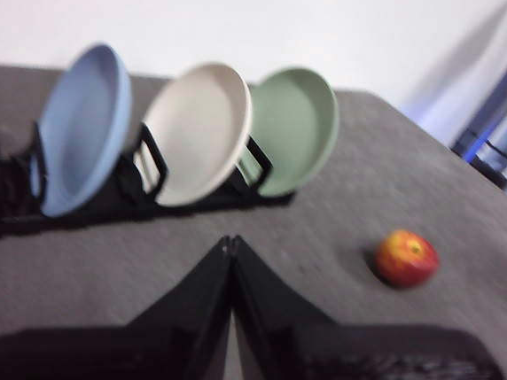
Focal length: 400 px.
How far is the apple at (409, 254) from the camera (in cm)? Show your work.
Actual span ≈ 7.4 cm
Edges: (387, 280), (424, 239)
Apparent span = √((424 − 387)² + (280 − 239)²) = 55 px
Depth = focal length × actual span / apparent span = 400 × 7.4 / 55 = 53.8 cm
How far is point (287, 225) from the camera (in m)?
0.58
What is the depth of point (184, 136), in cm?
54.9
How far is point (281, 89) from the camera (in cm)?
62.5
